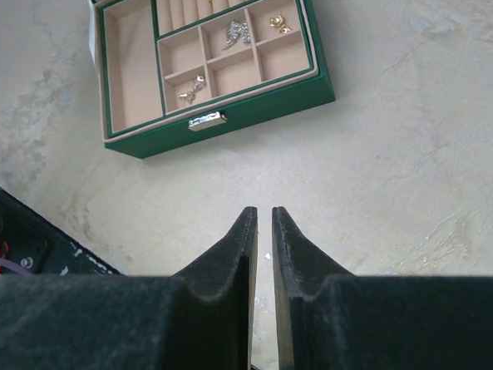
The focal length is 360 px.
**How much approach distance remains between the fingertips and the green jewelry box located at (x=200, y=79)?**
213 millimetres.

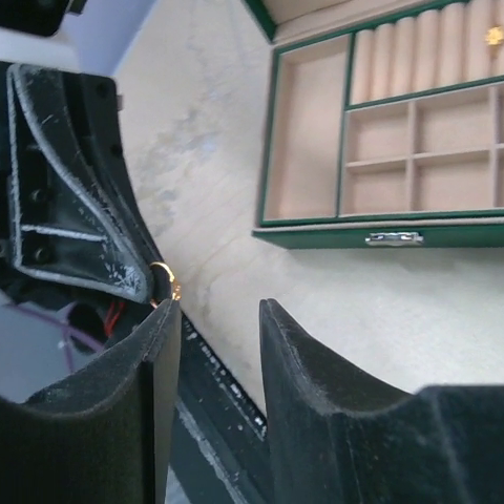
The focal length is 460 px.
**How much approach distance remains between the fingertips and the green jewelry box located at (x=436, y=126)?**
184 millimetres.

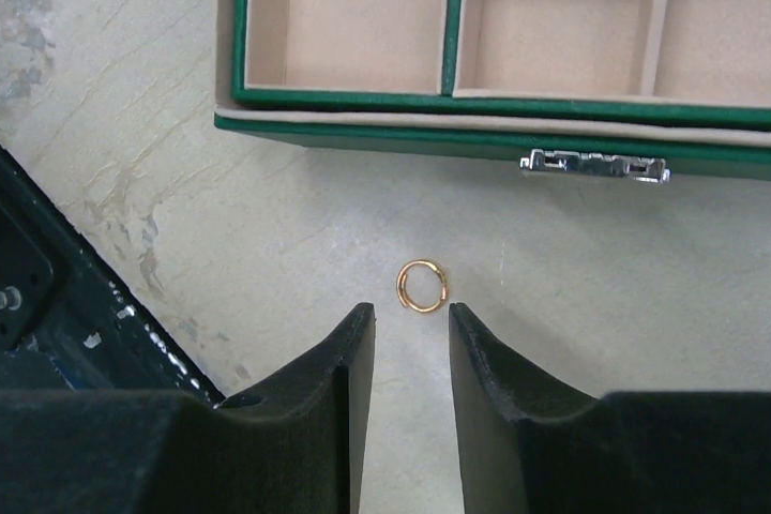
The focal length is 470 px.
**How much approach distance remains between the fingertips and the green jewelry box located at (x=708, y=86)?**
27 millimetres.

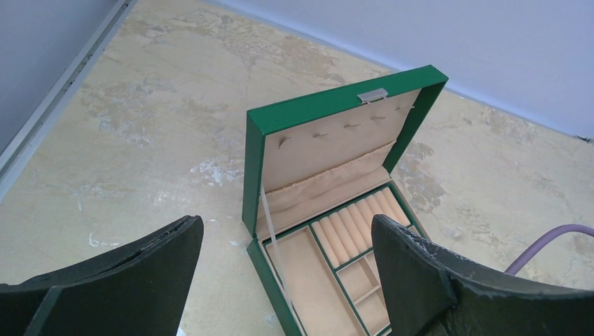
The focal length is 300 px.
**How much approach distance remains between the fingertips and the green jewelry box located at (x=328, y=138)?**
155 millimetres.

